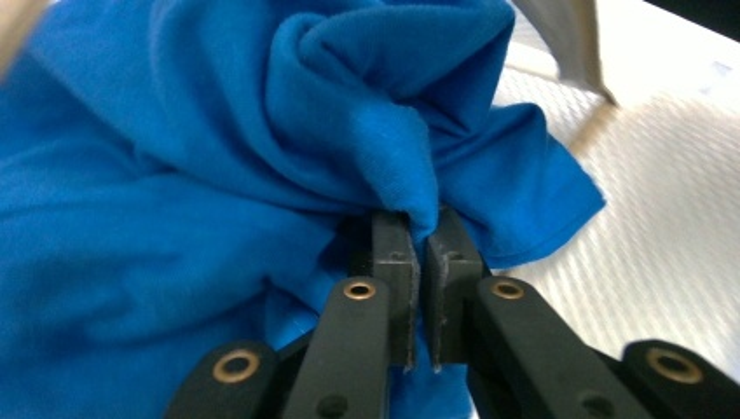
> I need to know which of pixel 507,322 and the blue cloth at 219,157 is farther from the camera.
blue cloth at 219,157
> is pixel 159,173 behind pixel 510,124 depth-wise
no
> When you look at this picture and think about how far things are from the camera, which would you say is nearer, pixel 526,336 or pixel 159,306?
pixel 526,336
